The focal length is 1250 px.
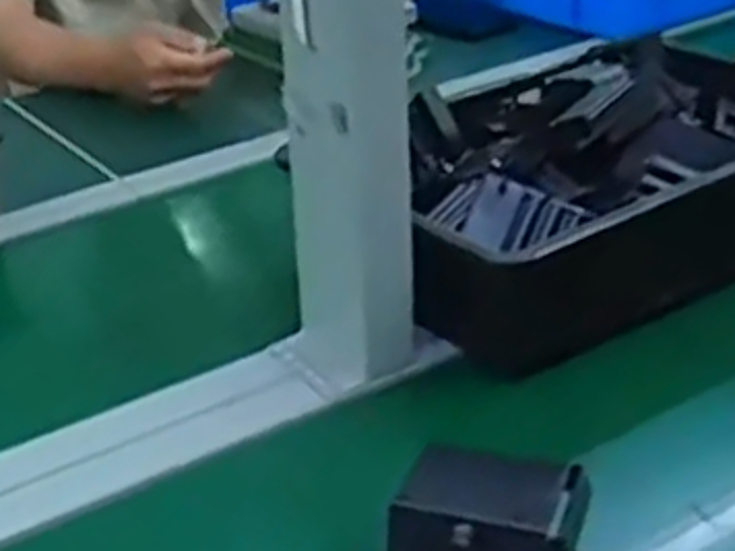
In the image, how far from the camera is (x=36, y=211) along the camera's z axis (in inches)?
43.70

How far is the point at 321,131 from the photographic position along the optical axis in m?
0.780

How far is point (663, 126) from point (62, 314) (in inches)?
22.11

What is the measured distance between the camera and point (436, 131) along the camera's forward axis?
3.352 ft

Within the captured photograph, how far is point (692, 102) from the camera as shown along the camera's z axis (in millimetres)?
1027

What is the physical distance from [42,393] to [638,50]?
1.992ft

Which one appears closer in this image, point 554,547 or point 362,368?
point 554,547

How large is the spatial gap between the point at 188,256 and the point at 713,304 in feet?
1.797

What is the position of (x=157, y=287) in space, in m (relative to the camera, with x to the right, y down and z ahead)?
(-0.212, 0.013, 1.252)

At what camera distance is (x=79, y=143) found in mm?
1256

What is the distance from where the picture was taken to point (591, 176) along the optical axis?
35.96 inches

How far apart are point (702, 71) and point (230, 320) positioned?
1.694 feet

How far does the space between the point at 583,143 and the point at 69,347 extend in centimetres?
52.4

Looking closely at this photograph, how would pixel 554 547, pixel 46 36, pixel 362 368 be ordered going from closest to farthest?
pixel 554 547, pixel 362 368, pixel 46 36

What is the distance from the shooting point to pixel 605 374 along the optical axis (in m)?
0.921

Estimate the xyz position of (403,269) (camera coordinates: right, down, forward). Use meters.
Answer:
(0.022, -0.004, 0.820)

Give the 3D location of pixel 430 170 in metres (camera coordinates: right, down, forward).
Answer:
(0.047, -0.081, 0.973)

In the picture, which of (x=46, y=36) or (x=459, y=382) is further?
(x=46, y=36)

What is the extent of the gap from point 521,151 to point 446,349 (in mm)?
160

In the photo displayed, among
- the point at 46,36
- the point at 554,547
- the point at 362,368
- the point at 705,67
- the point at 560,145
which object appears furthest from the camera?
the point at 46,36

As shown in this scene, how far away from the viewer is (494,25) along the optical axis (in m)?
1.634

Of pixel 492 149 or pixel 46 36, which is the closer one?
pixel 492 149

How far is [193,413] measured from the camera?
2.815ft
